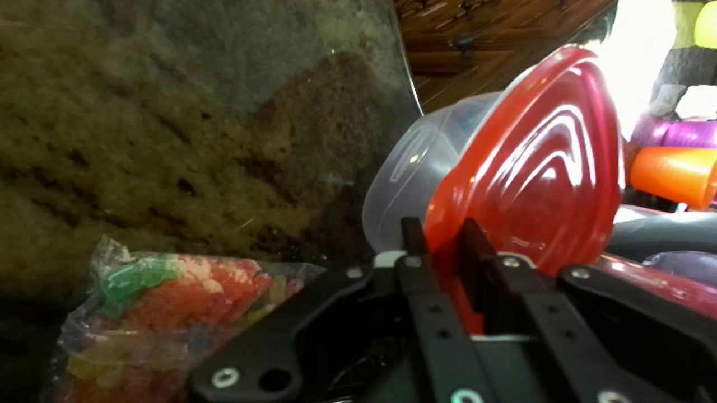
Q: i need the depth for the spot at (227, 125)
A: About 192 mm
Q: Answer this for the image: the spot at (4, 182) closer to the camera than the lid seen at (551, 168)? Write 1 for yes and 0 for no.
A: 1
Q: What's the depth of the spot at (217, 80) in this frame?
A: About 184 mm
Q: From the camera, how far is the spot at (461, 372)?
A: About 75 mm
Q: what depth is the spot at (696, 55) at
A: About 591 mm
